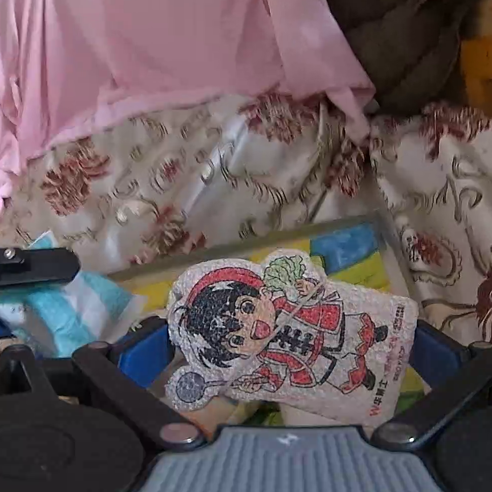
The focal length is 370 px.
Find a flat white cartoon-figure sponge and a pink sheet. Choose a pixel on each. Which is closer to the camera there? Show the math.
Flat white cartoon-figure sponge: at (285, 338), depth ≈ 11.7 cm
Pink sheet: at (134, 10), depth ≈ 75.9 cm
Depths: 11.7 < 75.9
Closer: flat white cartoon-figure sponge
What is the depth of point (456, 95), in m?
0.525
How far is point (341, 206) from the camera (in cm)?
46.1
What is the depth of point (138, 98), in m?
0.649
